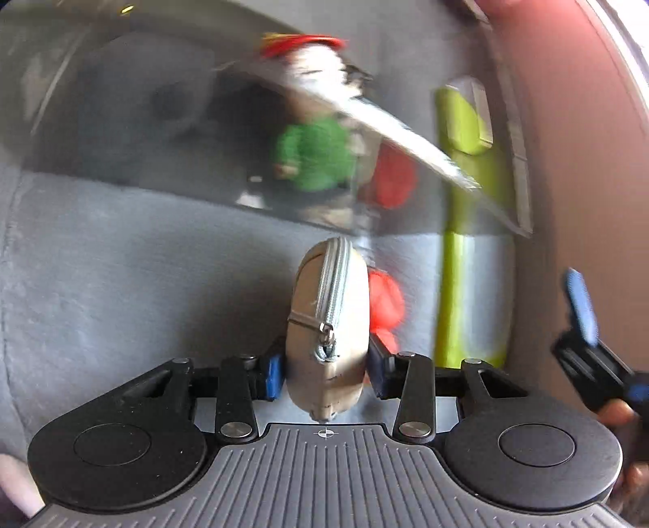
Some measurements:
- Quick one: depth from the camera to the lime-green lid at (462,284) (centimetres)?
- Around 25.8 cm
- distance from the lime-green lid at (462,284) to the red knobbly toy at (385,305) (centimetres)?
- Around 10.6 cm
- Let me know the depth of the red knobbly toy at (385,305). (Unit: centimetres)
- Around 19.6 cm
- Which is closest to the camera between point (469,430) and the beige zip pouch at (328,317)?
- Point (469,430)
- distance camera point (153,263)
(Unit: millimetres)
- Around 139 mm
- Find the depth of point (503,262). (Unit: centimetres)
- Around 35.1 cm
